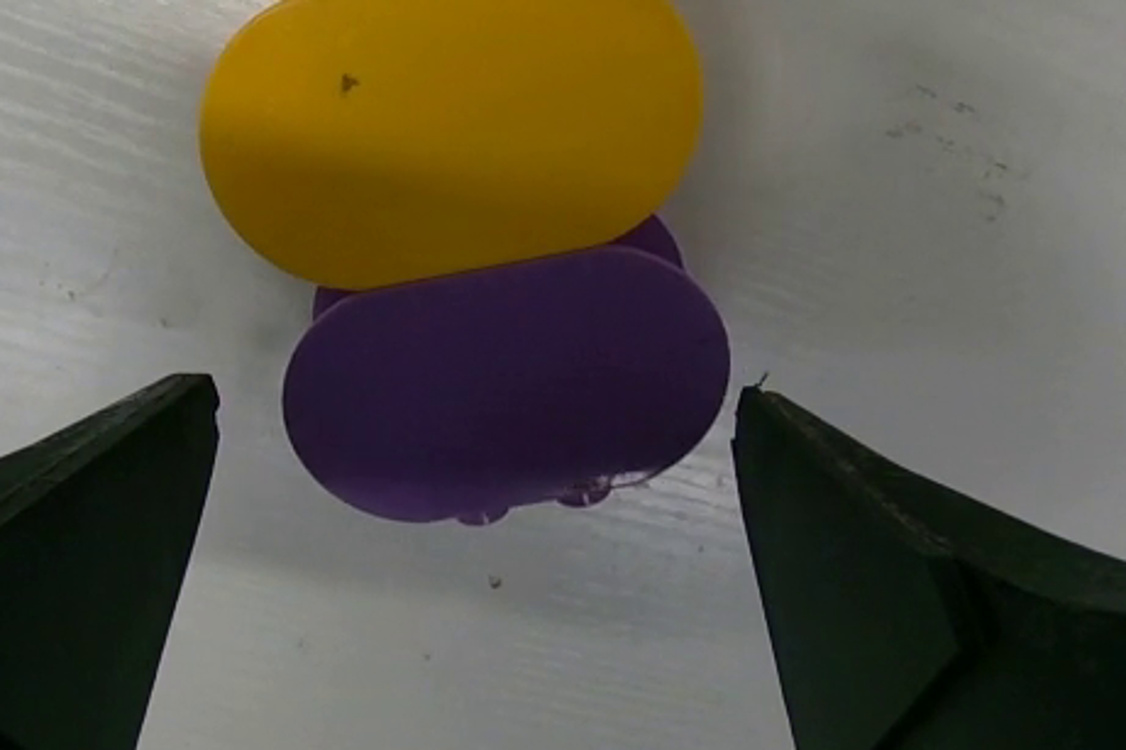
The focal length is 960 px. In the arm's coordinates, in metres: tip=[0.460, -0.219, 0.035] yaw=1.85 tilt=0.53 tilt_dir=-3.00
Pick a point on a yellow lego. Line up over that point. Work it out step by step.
Yellow lego: at (450, 106)
Where the gripper would land: (468, 404)
Offset right in the picture ≈ -0.003 m
Offset up in the picture ≈ 0.049 m
Picture right, in the arm's axes = (cos(yaw), sin(yaw)) = (cos(1.85), sin(1.85)) = (-0.276, 0.961)
Picture up, in the arm's axes = (-sin(yaw), cos(yaw)) = (-0.961, -0.276)
Move = offset right × picture right + offset up × picture up = -0.003 × (-0.276, 0.961) + 0.049 × (-0.961, -0.276) = (-0.046, -0.016) m
Goal = tip + move = (0.460, -0.219) + (-0.046, -0.016) = (0.414, -0.235) m
Length of the move = √((-0.046)² + (-0.016)²) = 0.049 m
Lined up before moving (within 0.02 m)? 0.049 ≥ 0.02, so no
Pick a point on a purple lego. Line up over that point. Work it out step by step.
Purple lego: at (509, 382)
Where the gripper would land: (468, 404)
Offset right in the picture ≈ 0.005 m
Offset up in the picture ≈ 0.010 m
Picture right, in the arm's axes = (cos(yaw), sin(yaw)) = (cos(1.85), sin(1.85)) = (-0.276, 0.961)
Picture up, in the arm's axes = (-sin(yaw), cos(yaw)) = (-0.961, -0.276)
Move = offset right × picture right + offset up × picture up = 0.005 × (-0.276, 0.961) + 0.010 × (-0.961, -0.276) = (-0.011, 0.002) m
Goal = tip + move = (0.460, -0.219) + (-0.011, 0.002) = (0.449, -0.217) m
Length of the move = √((-0.011)² + 0.002²) = 0.011 m
Lined up before moving (within 0.02 m)? 0.011 < 0.02, so yes
